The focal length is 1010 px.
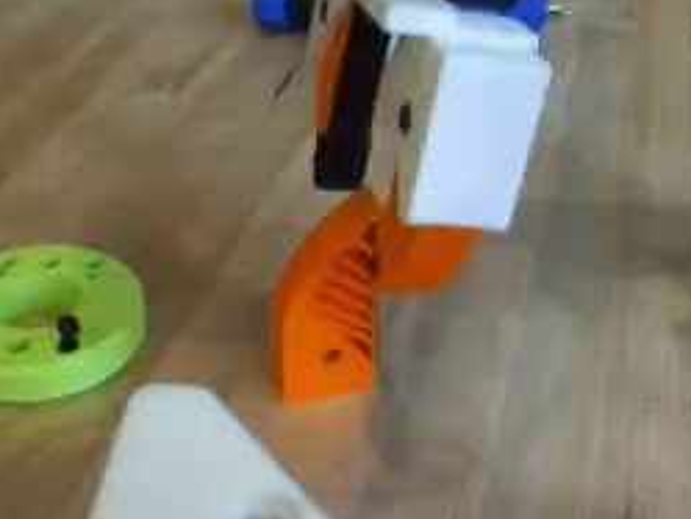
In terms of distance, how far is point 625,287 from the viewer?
486 millimetres

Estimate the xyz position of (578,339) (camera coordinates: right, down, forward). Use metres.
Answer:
(0.105, 0.036, 0.451)

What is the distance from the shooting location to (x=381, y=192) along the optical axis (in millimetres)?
345

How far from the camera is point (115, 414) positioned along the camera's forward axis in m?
0.404

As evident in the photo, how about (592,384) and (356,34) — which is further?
(592,384)

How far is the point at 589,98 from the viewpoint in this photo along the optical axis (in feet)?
2.146

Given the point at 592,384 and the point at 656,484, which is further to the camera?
the point at 592,384

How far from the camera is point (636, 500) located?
37.5cm

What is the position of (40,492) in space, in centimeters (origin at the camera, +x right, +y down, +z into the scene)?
(-11.1, 8.5, 37.2)

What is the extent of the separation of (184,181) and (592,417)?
0.260 metres

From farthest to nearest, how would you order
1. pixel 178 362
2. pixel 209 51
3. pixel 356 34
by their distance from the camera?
pixel 209 51 > pixel 178 362 > pixel 356 34

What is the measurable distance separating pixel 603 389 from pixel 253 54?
0.373 meters

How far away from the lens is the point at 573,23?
755 mm

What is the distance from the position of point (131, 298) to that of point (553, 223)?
8.86 inches

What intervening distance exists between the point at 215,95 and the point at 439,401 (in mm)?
301

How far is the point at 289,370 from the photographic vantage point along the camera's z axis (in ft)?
1.327

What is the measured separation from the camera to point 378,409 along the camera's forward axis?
0.412m

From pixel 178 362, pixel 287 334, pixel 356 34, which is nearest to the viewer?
pixel 356 34

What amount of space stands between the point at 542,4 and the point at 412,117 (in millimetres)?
445

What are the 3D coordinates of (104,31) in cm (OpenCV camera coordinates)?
(-16.7, -15.8, 71.4)

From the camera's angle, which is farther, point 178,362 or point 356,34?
point 178,362

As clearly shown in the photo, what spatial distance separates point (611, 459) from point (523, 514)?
4.8 cm

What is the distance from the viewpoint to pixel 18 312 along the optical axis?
0.442 metres
